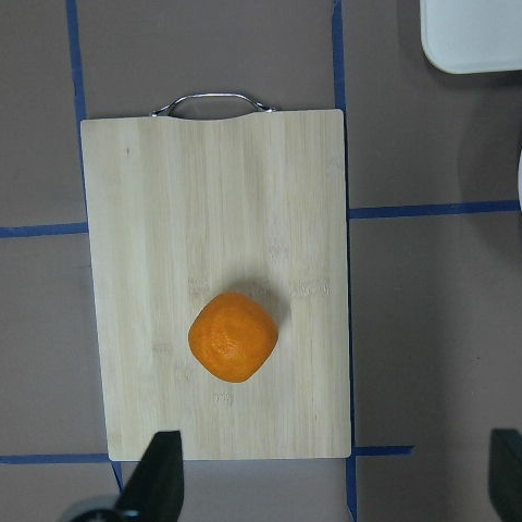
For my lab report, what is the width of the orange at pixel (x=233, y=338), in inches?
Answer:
3 in
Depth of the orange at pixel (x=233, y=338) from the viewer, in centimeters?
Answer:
Looks like 42 cm.
